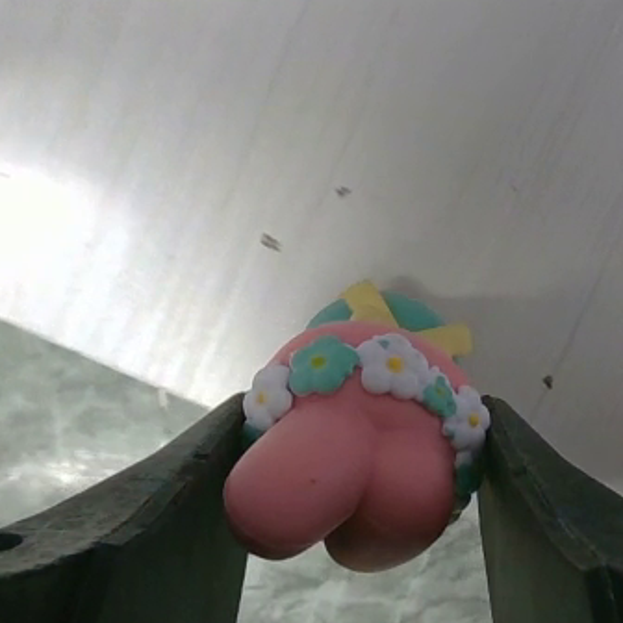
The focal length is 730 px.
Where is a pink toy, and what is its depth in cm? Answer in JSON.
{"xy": [368, 421], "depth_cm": 11.6}
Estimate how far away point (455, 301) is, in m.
0.175
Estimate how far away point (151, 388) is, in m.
0.243
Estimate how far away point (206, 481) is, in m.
0.105
